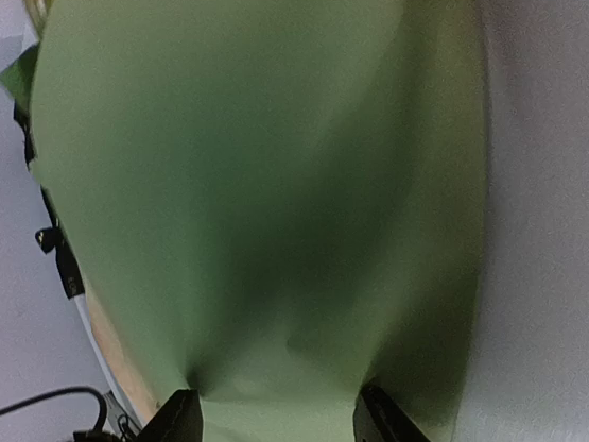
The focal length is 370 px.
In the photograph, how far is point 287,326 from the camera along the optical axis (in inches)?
4.03

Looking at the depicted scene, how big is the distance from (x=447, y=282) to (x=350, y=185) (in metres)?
0.030

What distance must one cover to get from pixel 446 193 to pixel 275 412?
0.097 m

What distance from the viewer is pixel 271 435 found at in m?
0.128

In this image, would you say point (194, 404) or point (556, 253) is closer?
point (556, 253)

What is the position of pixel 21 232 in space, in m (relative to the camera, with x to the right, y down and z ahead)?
(-0.497, 0.020, 0.539)

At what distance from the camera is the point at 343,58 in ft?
0.230

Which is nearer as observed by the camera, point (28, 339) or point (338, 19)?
point (338, 19)

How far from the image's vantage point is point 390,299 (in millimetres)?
83

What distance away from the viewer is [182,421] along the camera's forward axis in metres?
0.080

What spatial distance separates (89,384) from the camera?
60.3 cm

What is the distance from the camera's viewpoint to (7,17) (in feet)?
1.408

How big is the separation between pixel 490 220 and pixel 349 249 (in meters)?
0.033

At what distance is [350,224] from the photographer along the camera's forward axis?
0.082m

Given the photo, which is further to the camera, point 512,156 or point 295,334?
point 295,334

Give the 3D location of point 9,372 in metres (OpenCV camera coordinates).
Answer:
(-0.525, 0.282, 0.491)

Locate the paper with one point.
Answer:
(264,180)
